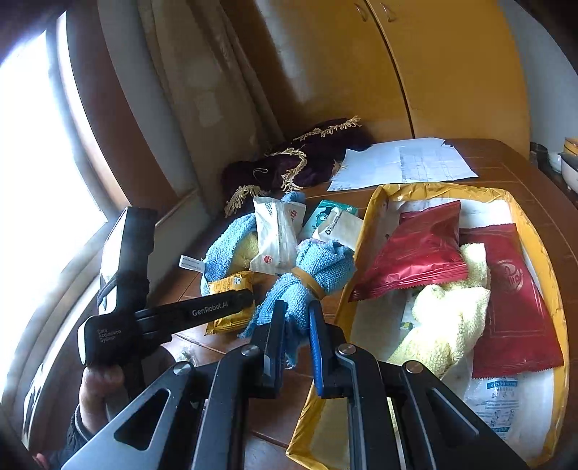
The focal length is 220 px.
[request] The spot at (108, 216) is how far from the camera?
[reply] 0.364 m
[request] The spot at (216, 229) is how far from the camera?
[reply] 0.469 m
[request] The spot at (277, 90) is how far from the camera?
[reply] 0.552 m
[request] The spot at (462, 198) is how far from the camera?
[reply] 0.211 m
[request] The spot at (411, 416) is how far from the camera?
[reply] 0.045 m
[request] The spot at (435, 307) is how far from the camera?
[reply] 0.100 m
